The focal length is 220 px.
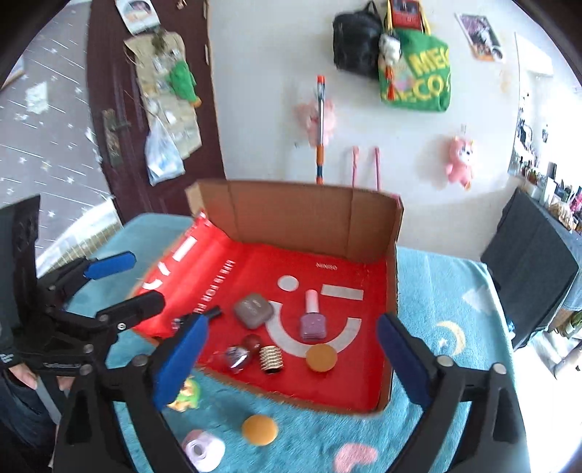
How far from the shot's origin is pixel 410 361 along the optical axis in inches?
2.87

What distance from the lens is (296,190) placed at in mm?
336

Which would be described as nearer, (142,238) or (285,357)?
(285,357)

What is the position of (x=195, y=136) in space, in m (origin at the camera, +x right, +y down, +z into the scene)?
(-0.544, -0.654, 1.050)

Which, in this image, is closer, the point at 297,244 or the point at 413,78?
the point at 297,244

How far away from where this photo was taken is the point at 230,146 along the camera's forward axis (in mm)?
1296

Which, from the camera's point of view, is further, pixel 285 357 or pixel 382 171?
pixel 382 171

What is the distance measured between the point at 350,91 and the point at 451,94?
1.673ft

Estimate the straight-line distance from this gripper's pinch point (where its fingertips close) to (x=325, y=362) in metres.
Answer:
0.145

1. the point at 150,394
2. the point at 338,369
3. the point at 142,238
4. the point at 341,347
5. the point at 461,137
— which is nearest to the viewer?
the point at 150,394

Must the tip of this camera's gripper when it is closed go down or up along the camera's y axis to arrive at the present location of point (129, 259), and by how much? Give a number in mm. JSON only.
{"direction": "up", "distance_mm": 30}

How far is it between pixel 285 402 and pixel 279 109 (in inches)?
49.73

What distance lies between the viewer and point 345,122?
0.959 metres

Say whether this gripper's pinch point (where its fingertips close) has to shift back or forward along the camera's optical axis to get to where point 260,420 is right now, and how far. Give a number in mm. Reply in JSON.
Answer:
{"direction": "forward", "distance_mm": 59}

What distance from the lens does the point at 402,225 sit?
1193 mm

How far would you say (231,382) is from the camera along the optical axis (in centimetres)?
20.3

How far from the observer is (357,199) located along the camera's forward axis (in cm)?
31.0

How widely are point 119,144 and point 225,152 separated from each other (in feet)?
2.524

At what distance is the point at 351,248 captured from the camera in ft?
1.211

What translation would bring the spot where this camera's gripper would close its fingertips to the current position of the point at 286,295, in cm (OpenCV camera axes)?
(-0.9, 3.0, 21.0)

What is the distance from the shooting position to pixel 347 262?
384 millimetres

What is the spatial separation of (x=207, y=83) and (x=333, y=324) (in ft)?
4.693

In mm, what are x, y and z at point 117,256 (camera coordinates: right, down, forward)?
(-177, 4, 175)

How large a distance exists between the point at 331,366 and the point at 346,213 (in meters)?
0.222

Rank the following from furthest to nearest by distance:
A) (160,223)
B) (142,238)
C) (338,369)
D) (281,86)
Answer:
(281,86) → (160,223) → (142,238) → (338,369)

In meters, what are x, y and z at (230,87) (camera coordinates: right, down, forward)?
(-0.364, -0.979, 1.023)

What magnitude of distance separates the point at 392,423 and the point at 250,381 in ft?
0.586
